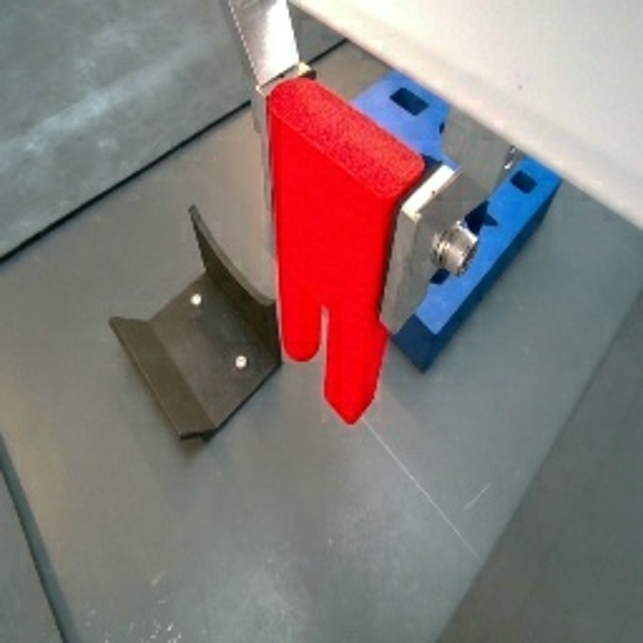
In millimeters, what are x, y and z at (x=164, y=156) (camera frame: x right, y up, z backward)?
(-196, 164, -513)

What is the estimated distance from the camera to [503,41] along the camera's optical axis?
0.209 feet

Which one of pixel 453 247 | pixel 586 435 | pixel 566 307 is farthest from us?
pixel 566 307

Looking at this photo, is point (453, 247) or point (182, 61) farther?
point (182, 61)

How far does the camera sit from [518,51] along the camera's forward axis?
2.46 inches

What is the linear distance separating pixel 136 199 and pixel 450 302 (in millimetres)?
378

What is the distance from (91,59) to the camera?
47.0 cm

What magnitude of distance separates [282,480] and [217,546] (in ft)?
0.207

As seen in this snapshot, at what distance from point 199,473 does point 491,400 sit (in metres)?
0.263

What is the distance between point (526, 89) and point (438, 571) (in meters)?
0.294

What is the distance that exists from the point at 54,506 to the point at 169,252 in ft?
0.713

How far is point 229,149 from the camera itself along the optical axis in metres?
0.521

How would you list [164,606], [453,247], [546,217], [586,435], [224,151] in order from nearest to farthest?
[453,247], [164,606], [586,435], [546,217], [224,151]

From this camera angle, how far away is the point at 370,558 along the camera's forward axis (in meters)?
0.301

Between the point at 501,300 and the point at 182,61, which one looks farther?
the point at 182,61

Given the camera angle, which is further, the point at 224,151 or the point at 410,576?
the point at 224,151

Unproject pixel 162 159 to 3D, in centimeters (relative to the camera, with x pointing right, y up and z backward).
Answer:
(-19.9, 16.2, -51.2)

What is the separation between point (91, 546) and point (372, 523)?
0.223 meters

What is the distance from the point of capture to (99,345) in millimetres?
389

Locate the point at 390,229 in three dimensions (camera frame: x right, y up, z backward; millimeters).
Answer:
(22, 20, -111)

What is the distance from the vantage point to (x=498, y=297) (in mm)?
408

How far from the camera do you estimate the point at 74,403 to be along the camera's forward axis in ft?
1.187

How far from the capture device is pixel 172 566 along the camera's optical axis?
0.300 m
